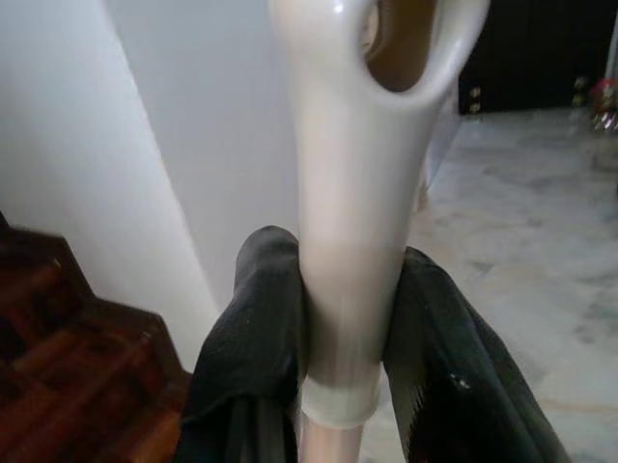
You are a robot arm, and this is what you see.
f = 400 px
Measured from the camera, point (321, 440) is 105 millimetres away.
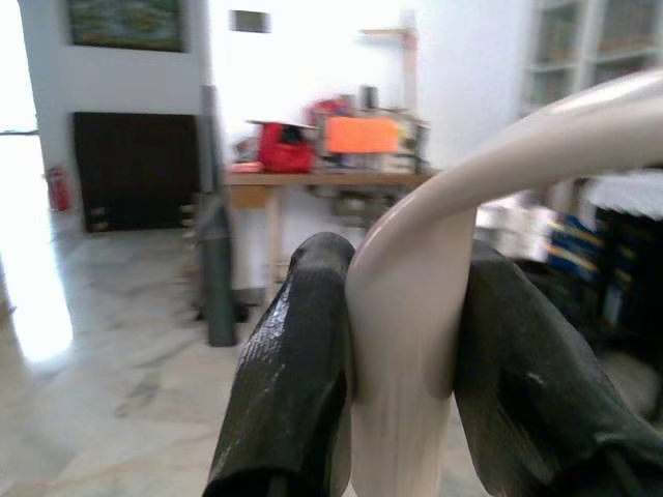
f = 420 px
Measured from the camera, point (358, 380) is 76 millimetres away.
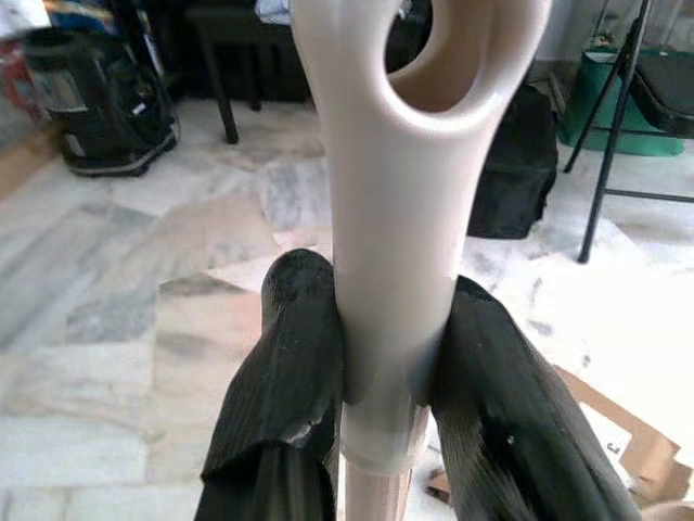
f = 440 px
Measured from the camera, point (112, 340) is 939 millimetres away.
